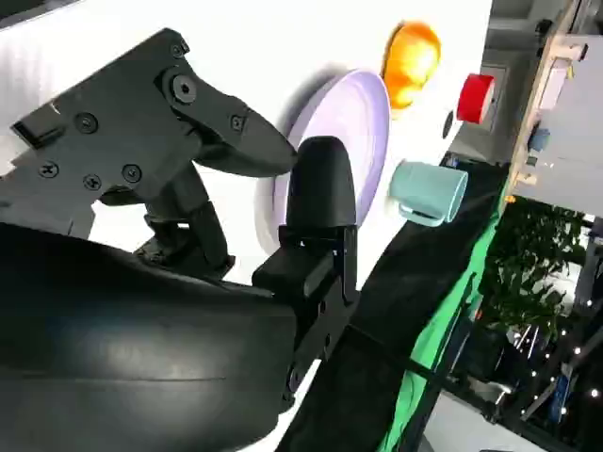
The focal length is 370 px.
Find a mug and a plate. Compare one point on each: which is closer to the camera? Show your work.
Mug: at (428, 191), depth ≈ 53.9 cm
Plate: at (361, 121), depth ≈ 39.4 cm
Depths: 39.4 < 53.9
Closer: plate
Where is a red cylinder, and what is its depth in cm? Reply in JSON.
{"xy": [476, 98], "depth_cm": 72.2}
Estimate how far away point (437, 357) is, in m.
1.07
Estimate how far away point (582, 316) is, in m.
4.61
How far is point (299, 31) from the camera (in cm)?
27.5
